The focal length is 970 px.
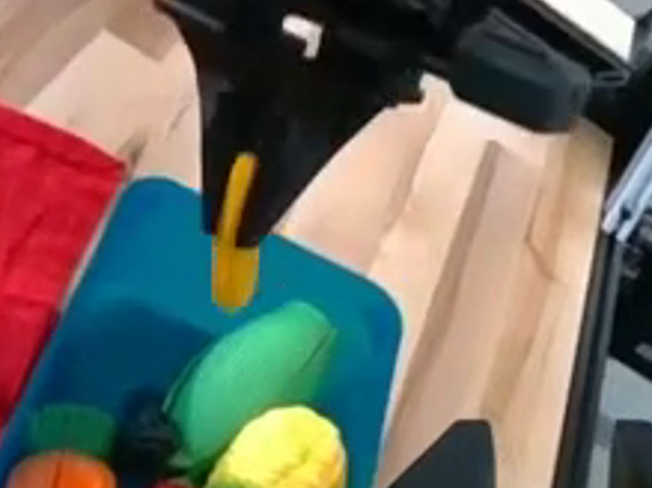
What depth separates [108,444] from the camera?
1.203 ft

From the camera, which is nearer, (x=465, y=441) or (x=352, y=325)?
(x=465, y=441)

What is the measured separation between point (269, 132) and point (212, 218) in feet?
0.134

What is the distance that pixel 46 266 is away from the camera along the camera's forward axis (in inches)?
17.20

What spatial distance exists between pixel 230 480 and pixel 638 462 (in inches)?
10.90

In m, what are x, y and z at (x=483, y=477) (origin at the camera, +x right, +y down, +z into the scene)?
(0.015, 0.022, 0.087)

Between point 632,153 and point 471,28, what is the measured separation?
0.456m

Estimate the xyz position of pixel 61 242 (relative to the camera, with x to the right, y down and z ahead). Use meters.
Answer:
(-0.114, 0.000, 0.448)

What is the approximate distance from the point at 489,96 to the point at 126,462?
0.200 metres

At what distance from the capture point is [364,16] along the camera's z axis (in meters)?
0.289

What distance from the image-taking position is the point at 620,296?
0.795 metres

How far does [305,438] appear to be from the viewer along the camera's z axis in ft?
1.187

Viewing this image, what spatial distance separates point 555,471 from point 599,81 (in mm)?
327

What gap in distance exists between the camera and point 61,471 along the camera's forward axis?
1.131 feet

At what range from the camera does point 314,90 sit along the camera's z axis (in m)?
0.306

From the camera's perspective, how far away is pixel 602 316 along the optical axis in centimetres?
58.4

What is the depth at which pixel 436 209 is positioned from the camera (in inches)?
22.59

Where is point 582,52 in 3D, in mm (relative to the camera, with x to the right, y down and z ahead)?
(198, -148, 732)

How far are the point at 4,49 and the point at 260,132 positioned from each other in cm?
23.2
